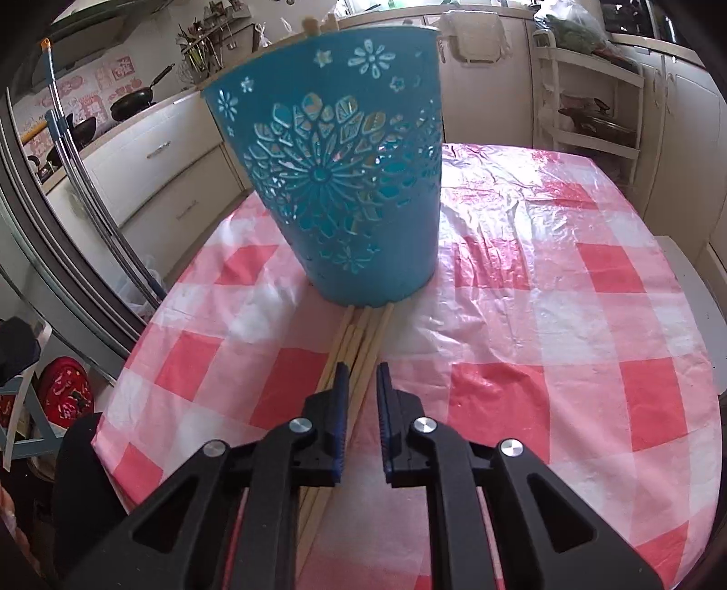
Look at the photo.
Tell me the distance from the viewpoint to the spot at (380,229). (Unit: inches) Number only.
5.4
Estimate the distance between the camera and the spot at (198,139). (Unit: inches) Number only.
39.4
How far is it from the spot at (226,390) over to the spot at (302,262) in inches? Number only.
3.9
Can you estimate how far the spot at (465,334) is from the spot at (198,139) in inches? Number only.
57.2
Distance of the spot at (571,136) from the lens in inches? Number only.
21.9
